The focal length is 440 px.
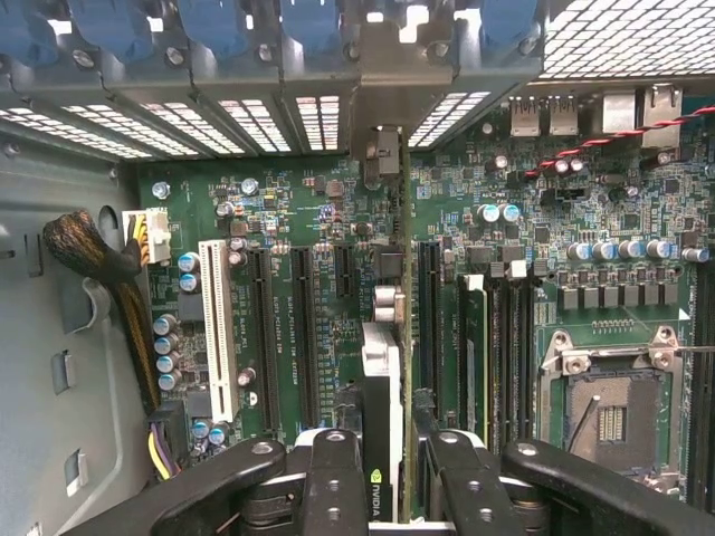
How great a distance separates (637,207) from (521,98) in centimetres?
8.5

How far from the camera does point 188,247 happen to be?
21.1 cm

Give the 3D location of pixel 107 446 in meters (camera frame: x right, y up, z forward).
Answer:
(-0.105, -0.073, 0.184)

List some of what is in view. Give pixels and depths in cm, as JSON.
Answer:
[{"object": "mobo", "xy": [280, 201], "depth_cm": 21.2}]

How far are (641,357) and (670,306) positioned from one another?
31mm

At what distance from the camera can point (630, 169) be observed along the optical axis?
8.53 inches

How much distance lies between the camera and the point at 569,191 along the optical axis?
209 millimetres

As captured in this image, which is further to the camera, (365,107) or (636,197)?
(636,197)

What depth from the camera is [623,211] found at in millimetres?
219

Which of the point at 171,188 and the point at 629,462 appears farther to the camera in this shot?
the point at 629,462

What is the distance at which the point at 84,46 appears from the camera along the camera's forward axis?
0.10 metres

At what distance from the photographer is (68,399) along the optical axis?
0.16m

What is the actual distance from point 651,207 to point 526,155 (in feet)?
0.23

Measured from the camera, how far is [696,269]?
0.736 ft

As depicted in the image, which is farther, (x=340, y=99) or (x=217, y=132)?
(x=217, y=132)

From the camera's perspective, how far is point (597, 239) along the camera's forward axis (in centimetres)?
22.0

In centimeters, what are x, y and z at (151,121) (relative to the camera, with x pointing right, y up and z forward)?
(-6.2, 4.6, 13.2)

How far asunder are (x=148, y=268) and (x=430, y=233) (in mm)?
138
